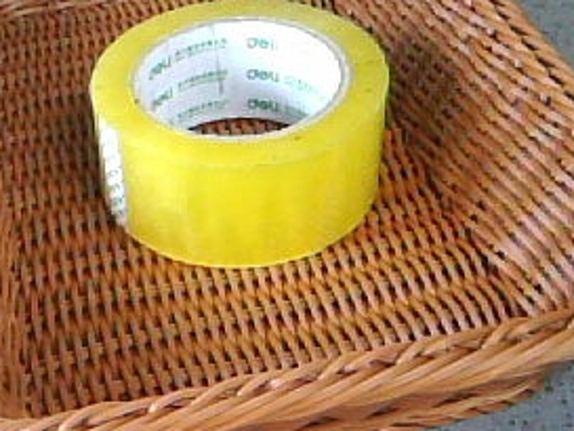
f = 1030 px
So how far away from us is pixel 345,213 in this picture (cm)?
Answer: 37.9
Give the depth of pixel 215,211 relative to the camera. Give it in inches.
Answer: 14.0
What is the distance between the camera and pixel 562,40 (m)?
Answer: 0.504
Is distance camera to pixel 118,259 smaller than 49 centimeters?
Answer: Yes.
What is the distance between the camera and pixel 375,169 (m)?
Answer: 0.387
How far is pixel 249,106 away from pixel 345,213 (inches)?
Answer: 3.3
